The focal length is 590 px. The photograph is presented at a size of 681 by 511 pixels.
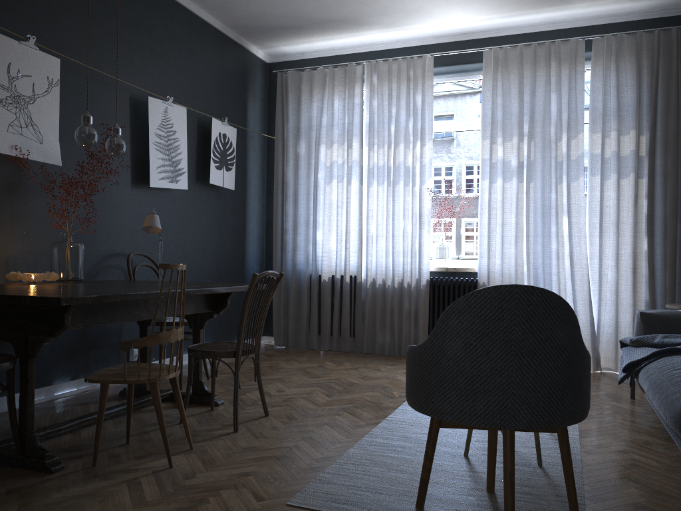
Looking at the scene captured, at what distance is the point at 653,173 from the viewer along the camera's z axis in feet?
15.5

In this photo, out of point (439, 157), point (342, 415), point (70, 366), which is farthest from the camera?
point (439, 157)

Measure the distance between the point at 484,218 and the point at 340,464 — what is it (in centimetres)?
324

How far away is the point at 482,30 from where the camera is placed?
212 inches

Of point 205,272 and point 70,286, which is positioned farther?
point 205,272

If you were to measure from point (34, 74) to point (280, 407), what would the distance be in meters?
2.39

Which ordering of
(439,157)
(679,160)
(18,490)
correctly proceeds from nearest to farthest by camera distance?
(18,490) → (679,160) → (439,157)

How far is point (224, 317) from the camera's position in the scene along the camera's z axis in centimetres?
550

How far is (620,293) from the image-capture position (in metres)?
4.80

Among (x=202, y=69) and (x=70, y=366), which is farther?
(x=202, y=69)

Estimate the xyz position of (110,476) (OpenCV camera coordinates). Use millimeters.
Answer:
(-914, 842, 2345)

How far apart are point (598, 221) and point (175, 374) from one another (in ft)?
12.4

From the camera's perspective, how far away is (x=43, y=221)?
357 centimetres

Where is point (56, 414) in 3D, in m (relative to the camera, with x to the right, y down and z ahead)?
(-1.57, 0.83, 3.25)

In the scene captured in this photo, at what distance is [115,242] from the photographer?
415 cm

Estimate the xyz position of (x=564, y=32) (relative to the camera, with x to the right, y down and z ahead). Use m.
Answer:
(1.96, -2.03, 5.16)

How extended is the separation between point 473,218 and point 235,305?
2432 millimetres

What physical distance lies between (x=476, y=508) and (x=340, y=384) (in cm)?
216

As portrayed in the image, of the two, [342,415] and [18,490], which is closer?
[18,490]

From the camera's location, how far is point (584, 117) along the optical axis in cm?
496

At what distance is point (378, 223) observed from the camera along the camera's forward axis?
218 inches

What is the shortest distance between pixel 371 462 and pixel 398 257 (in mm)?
3108

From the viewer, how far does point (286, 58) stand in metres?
6.10
